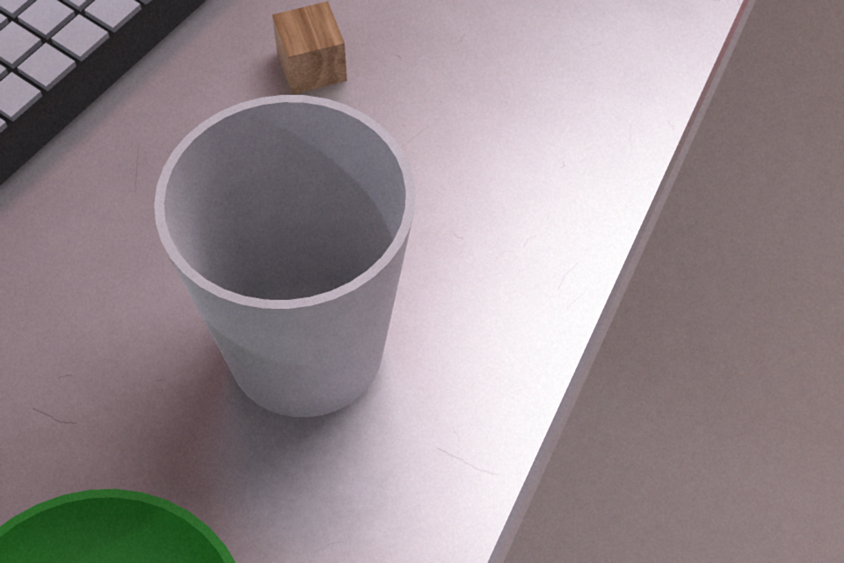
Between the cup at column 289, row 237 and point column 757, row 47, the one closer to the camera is the cup at column 289, row 237.
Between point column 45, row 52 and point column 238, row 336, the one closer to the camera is point column 238, row 336.
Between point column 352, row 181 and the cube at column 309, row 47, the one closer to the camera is point column 352, row 181.
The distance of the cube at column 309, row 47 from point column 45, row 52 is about 0.106 m.
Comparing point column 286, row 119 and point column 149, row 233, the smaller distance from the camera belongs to point column 286, row 119.
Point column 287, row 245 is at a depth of 0.518 m.
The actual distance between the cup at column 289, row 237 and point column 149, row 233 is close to 0.068 m.
